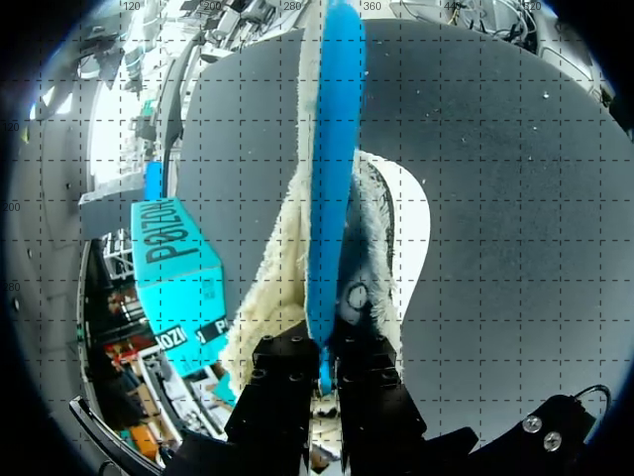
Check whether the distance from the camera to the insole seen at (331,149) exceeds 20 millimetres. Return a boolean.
True
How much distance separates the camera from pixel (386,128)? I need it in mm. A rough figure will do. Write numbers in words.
One hundred sixteen millimetres.
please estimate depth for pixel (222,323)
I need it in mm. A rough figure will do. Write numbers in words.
Three hundred seventy-five millimetres.
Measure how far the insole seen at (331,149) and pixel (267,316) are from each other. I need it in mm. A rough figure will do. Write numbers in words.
Ninety-two millimetres.
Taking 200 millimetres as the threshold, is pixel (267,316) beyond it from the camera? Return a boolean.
False
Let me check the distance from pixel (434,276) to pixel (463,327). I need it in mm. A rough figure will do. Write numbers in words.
Forty-two millimetres.
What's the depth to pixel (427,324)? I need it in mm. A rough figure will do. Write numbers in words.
One hundred twenty-three millimetres.
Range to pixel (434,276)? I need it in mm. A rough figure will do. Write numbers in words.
One hundred sixteen millimetres.
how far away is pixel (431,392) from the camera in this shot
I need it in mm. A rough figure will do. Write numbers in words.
One hundred twenty-four millimetres.
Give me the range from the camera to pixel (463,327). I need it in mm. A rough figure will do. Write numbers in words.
One hundred six millimetres.
